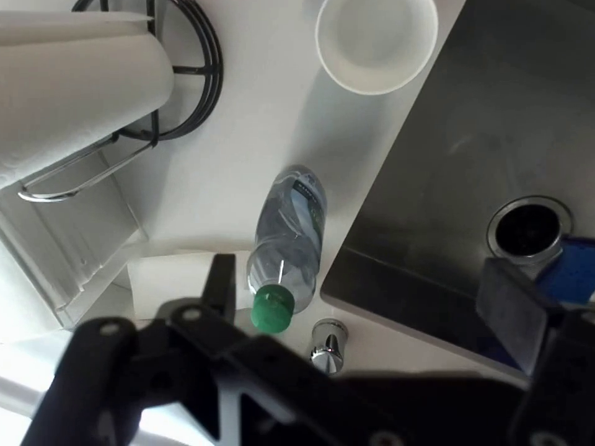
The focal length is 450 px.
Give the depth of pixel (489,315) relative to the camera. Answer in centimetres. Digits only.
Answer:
15.5
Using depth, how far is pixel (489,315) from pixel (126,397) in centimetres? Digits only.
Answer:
11.6
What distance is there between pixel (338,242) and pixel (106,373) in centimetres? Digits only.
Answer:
45.4
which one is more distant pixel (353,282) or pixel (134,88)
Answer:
pixel (353,282)
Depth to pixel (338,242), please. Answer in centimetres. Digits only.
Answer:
53.6
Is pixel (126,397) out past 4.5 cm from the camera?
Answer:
yes
